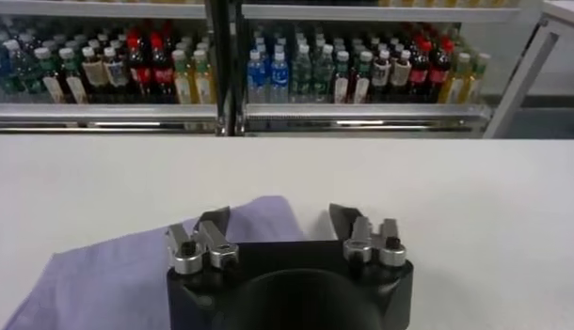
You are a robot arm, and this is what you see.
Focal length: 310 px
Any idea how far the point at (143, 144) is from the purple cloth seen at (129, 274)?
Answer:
That's roughly 12.8 centimetres.
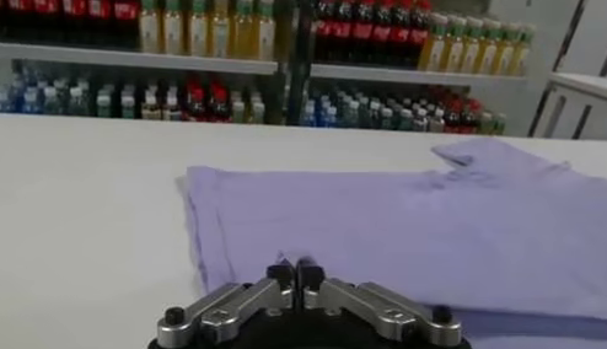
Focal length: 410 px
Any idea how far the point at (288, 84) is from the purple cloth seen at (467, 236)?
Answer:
That's roughly 94.9 centimetres.
